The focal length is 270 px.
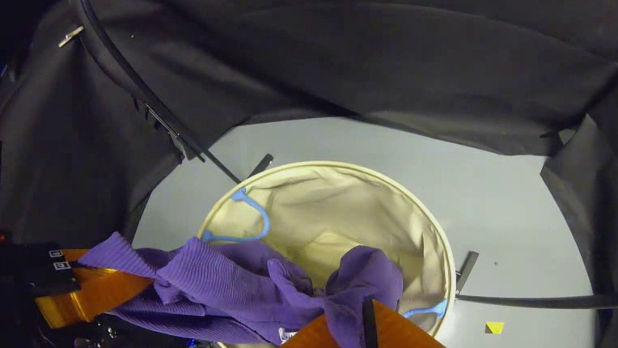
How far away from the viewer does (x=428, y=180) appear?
742 mm

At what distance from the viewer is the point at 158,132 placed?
959mm

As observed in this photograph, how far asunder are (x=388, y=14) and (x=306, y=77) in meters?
0.32

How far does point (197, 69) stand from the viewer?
0.75 m

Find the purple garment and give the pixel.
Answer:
(227, 286)

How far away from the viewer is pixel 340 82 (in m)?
0.72

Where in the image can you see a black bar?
(591, 302)

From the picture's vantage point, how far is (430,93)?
674 millimetres

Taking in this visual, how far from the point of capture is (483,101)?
0.63m

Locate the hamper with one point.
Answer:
[324,210]

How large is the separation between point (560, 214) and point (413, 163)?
59.2 centimetres

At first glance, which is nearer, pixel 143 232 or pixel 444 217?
pixel 444 217

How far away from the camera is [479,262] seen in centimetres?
57.2

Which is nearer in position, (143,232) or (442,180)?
(442,180)

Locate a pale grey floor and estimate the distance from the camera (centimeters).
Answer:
(510,218), 61.5 centimeters

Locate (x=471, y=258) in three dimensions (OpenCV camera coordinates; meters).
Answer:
(0.448, 0.268, 0.582)

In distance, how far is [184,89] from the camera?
2.664ft

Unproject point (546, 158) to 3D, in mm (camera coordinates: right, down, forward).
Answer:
(878, -91, 670)

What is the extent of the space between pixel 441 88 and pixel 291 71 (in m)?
0.44

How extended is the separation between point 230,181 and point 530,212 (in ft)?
3.48

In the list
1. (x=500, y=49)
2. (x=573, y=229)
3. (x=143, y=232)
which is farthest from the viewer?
(x=143, y=232)
